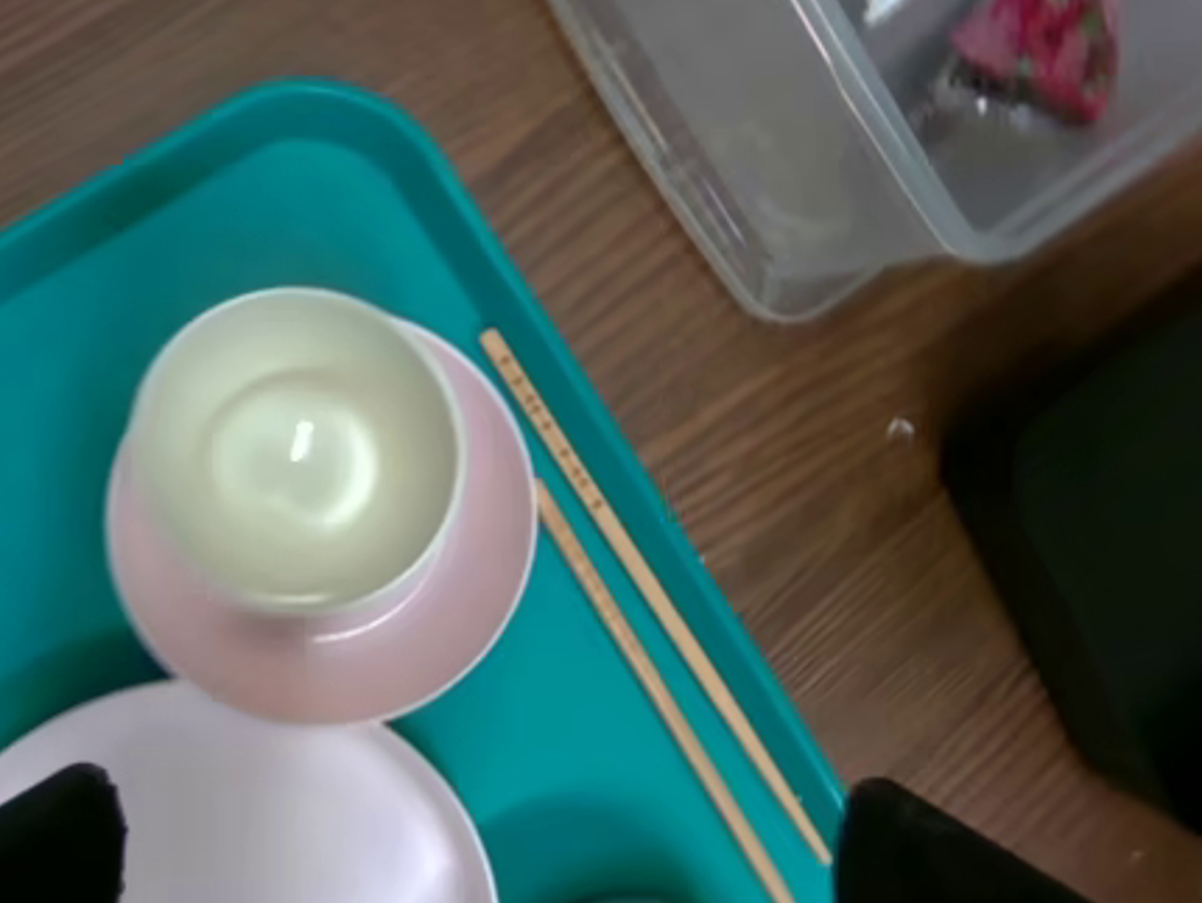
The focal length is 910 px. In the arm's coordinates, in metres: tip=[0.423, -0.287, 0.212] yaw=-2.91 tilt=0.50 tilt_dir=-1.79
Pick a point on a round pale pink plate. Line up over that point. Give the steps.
Round pale pink plate: at (342, 669)
Spot straight below the gripper: (355, 624)
Error right in the picture ~ 0.001 m
Error up in the picture ~ -0.021 m
Picture right, in the arm's axes = (cos(yaw), sin(yaw)) = (cos(-2.91), sin(-2.91)) = (-0.973, -0.230)
Picture up, in the arm's axes = (-sin(yaw), cos(yaw)) = (0.230, -0.973)
Move = error right * picture right + error up * picture up = 0.001 * (-0.973, -0.230) + (-0.021) * (0.230, -0.973) = (-0.006, 0.020) m
Target = tip + move = (0.423, -0.287) + (-0.006, 0.020) = (0.417, -0.267) m
Length of the move = sqrt((-0.006)**2 + 0.020**2) = 0.021 m
Lined up before moving (within 0.02 m)? 0.021 >= 0.02, so no
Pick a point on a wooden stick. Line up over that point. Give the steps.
Wooden stick: at (496, 348)
Spot straight below the gripper: (355, 624)
Error right in the picture ~ 0.055 m
Error up in the picture ~ 0.080 m
Picture right, in the arm's axes = (cos(yaw), sin(yaw)) = (cos(-2.91), sin(-2.91)) = (-0.973, -0.230)
Picture up, in the arm's axes = (-sin(yaw), cos(yaw)) = (0.230, -0.973)
Move = error right * picture right + error up * picture up = 0.055 * (-0.973, -0.230) + 0.080 * (0.230, -0.973) = (-0.035, -0.090) m
Target = tip + move = (0.423, -0.287) + (-0.035, -0.090) = (0.388, -0.377) m
Length of the move = sqrt((-0.035)**2 + (-0.090)**2) = 0.097 m
Lined up before moving (within 0.02 m)? 0.097 >= 0.02, so no
